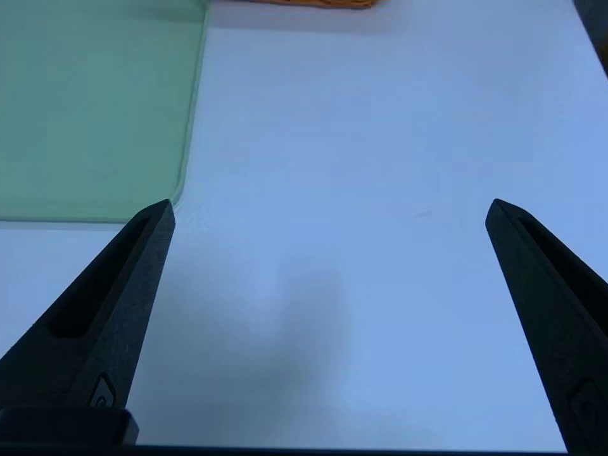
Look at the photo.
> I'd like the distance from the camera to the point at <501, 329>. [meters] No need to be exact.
Roughly 0.29 meters.
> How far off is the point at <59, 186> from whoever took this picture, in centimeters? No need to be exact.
Roughly 31 centimeters.
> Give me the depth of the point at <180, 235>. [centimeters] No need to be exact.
Roughly 30 centimeters.
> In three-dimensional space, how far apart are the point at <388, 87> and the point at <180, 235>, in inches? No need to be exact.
Roughly 9 inches.
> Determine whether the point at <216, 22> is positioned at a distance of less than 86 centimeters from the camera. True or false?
True.
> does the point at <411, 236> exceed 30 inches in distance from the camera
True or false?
False.
